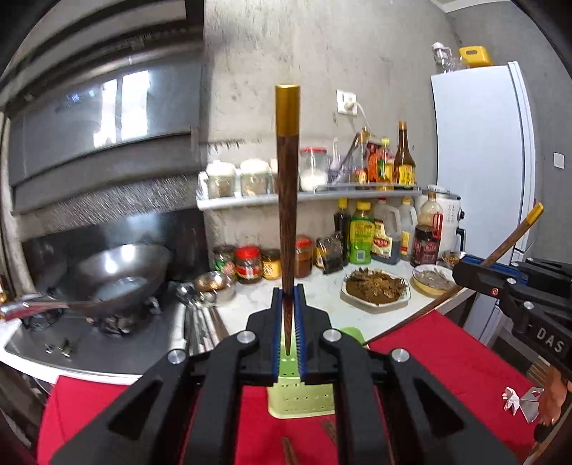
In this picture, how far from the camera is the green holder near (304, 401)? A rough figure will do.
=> 257 mm
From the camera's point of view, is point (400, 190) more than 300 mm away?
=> yes
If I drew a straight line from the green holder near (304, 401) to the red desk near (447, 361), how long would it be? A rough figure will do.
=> 328 mm
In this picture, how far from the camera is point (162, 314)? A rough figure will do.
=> 515 mm
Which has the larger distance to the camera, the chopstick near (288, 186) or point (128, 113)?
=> point (128, 113)
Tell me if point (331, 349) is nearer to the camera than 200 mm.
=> yes
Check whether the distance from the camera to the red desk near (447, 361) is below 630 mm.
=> yes
